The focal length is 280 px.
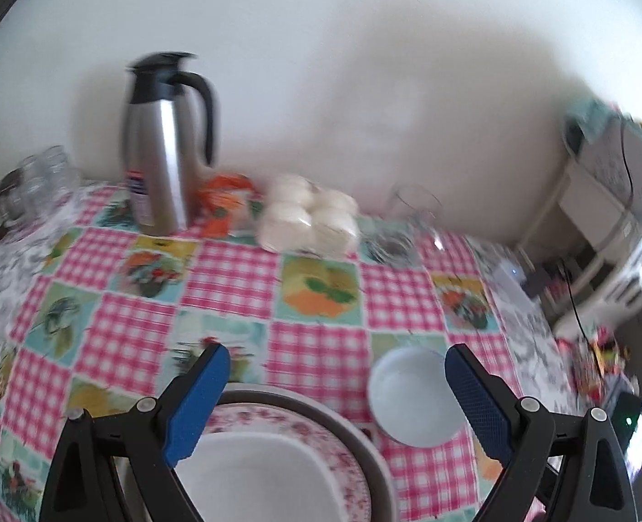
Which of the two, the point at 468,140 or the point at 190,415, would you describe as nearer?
the point at 190,415

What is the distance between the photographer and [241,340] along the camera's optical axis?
316 millimetres

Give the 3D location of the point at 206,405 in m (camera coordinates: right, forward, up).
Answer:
(-0.042, 0.086, -0.052)

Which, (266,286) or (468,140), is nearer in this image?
(266,286)

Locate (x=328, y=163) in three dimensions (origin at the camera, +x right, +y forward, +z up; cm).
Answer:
(1.2, 51.8, 18.9)

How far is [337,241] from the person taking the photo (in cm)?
41.1

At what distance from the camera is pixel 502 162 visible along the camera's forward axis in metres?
0.49

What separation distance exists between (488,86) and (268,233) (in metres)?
0.49

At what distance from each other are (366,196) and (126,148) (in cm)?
45.6

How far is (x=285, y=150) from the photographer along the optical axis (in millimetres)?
498

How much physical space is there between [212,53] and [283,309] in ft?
1.45

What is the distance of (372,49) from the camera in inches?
14.29

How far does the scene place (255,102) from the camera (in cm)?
42.9

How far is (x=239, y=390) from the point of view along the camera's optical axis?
217mm

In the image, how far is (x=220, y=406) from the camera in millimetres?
204

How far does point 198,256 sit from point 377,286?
0.898 ft

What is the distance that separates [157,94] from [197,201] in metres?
0.20

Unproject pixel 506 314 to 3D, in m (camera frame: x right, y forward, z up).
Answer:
(0.339, 0.426, -0.096)

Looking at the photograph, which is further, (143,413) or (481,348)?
(481,348)

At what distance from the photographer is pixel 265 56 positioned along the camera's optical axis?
372mm

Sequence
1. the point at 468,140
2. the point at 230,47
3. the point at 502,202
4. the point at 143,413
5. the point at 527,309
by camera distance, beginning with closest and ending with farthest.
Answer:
the point at 143,413 → the point at 230,47 → the point at 527,309 → the point at 468,140 → the point at 502,202

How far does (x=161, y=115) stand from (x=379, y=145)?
380mm

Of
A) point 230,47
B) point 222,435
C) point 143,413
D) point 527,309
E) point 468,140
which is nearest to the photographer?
point 143,413
